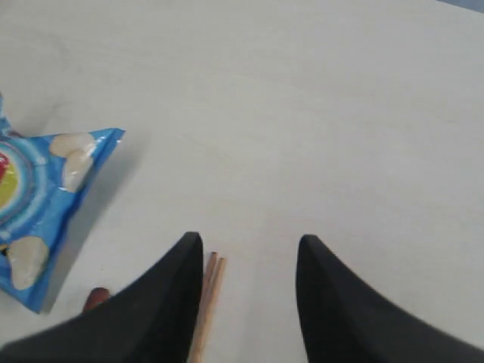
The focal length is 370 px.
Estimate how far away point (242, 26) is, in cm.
37.0
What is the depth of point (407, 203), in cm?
31.3
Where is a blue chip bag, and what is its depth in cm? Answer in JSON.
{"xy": [48, 172], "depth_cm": 23.7}
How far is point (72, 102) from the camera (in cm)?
31.3
